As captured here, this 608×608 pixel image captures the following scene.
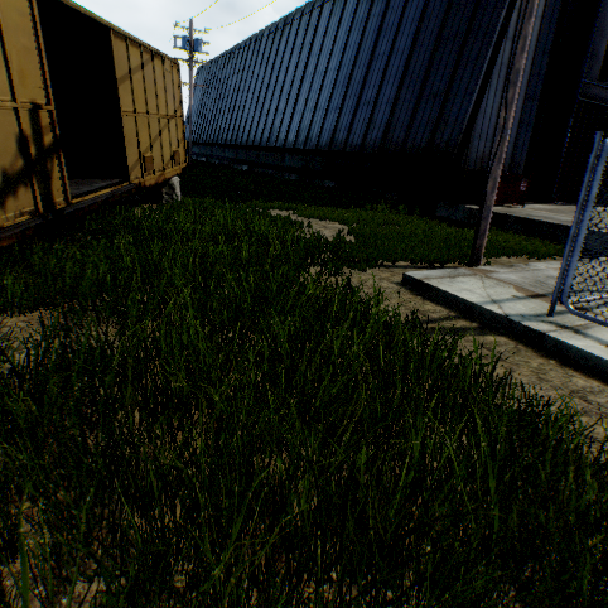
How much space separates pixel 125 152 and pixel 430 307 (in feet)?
23.8

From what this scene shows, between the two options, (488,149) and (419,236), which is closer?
(419,236)

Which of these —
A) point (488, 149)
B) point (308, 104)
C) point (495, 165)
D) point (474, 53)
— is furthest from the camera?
point (308, 104)

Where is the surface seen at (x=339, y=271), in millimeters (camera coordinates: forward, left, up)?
(6901, -625, 582)

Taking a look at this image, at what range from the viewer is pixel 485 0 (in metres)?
13.4

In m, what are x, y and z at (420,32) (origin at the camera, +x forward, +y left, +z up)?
(15.98, -4.91, 11.44)

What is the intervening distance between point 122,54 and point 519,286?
30.1ft

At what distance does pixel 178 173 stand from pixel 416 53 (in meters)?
11.3

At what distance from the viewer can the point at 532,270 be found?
7.44 metres

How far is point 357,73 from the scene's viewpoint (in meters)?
19.5

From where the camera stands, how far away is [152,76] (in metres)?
10.1

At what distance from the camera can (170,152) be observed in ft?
38.8

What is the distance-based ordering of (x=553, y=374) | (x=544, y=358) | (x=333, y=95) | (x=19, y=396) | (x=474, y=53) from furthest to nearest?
1. (x=333, y=95)
2. (x=474, y=53)
3. (x=544, y=358)
4. (x=553, y=374)
5. (x=19, y=396)

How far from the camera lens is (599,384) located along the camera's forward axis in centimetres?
397

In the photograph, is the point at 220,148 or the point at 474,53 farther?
the point at 220,148

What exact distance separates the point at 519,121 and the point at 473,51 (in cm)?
340

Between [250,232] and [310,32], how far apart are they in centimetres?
2368

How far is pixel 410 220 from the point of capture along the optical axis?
1258 centimetres

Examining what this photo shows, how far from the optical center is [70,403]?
2344 mm

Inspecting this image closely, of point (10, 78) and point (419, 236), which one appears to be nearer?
point (10, 78)

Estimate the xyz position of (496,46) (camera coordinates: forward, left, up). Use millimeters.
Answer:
(13433, -6780, 9102)

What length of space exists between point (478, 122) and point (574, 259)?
38.8 feet

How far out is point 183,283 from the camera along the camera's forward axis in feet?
14.6
